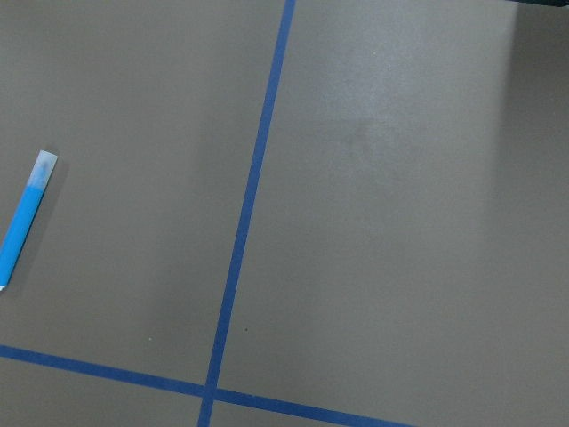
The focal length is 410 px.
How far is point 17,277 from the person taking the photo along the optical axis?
1.228 feet

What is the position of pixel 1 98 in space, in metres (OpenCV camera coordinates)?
(-0.280, -0.112, 0.403)

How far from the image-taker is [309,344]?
0.353 m

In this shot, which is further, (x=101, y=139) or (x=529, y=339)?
(x=101, y=139)

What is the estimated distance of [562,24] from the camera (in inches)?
15.29

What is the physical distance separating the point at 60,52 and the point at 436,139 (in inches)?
14.80

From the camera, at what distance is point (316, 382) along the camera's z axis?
348 mm

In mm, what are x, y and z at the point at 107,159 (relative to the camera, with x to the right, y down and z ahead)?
(-168, -50, 388)

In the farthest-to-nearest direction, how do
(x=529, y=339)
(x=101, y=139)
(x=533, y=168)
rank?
1. (x=101, y=139)
2. (x=533, y=168)
3. (x=529, y=339)

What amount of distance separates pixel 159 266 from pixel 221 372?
108 mm

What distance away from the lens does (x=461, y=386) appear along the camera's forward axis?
34.2cm

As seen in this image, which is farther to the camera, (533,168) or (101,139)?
(101,139)

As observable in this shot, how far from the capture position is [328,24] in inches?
15.72

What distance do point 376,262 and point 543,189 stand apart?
0.163 m

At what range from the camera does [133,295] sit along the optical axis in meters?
0.367

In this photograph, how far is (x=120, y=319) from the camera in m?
0.364

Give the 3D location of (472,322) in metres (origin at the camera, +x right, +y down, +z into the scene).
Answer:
(0.160, 0.094, 0.349)

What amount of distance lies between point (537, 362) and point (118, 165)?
408 millimetres

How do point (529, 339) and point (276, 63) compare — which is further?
point (276, 63)

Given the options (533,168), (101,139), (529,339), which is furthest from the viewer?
(101,139)

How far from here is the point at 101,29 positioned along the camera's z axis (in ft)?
1.345

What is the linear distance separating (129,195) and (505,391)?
1.212ft

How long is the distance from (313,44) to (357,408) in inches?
13.11
